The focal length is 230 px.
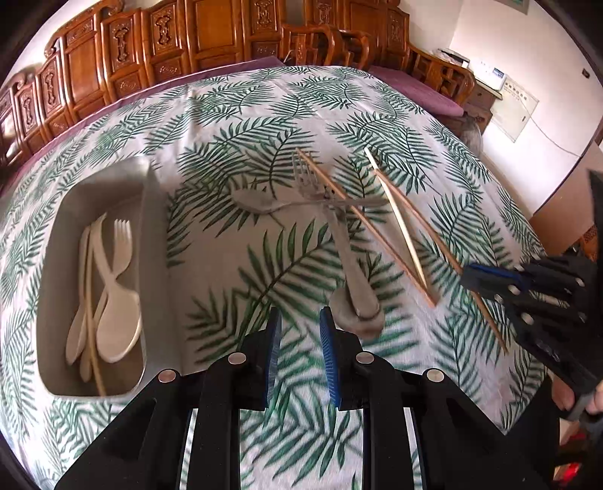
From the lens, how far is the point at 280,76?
1.357ft

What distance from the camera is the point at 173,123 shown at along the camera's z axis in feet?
0.96

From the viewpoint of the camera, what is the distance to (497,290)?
0.387ft

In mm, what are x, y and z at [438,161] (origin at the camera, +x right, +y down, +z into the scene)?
(212, -147, 292)

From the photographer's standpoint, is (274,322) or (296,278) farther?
(296,278)

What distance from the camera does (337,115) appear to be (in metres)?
0.32

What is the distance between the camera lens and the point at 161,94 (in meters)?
0.37

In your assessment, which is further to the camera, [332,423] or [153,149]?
[153,149]

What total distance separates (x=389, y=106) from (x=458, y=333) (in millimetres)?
432

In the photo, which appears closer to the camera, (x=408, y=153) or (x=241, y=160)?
(x=241, y=160)

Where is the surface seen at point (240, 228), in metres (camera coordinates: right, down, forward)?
(-0.054, -0.025, 0.200)

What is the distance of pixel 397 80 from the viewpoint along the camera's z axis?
786 mm

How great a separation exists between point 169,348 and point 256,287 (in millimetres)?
80

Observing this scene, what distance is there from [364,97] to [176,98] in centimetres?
39.5

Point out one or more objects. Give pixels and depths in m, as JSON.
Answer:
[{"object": "fork", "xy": [307, 177], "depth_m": 0.238}, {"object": "palm-leaf cloth", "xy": [234, 271], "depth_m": 0.179}, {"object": "grey tray", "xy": [155, 226], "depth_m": 0.161}, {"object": "large spoon", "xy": [343, 311], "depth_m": 0.168}]

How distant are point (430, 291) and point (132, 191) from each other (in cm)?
31.6

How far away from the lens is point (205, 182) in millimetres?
226

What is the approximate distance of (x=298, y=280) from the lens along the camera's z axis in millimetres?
181
